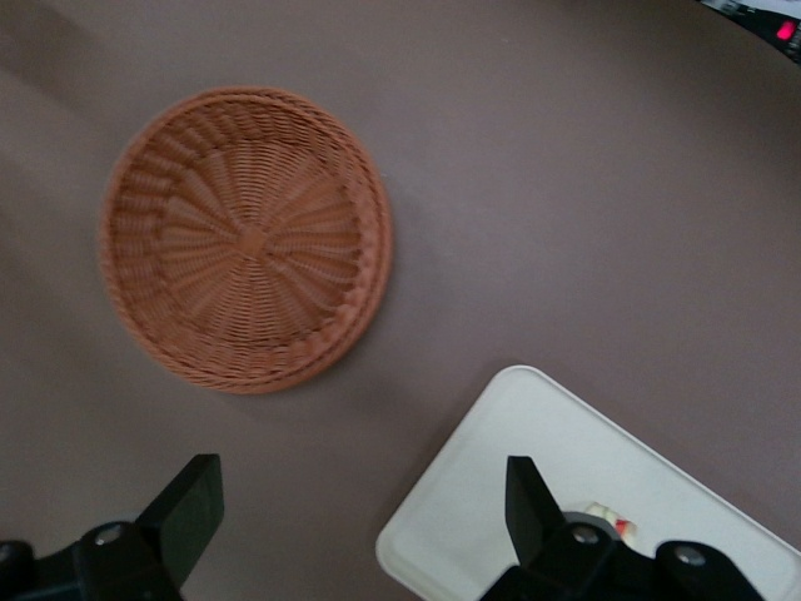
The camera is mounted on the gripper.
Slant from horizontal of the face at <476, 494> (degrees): 0
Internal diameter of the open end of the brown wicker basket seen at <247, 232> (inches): 10.7
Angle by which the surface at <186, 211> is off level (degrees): 0
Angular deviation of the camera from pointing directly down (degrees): 5
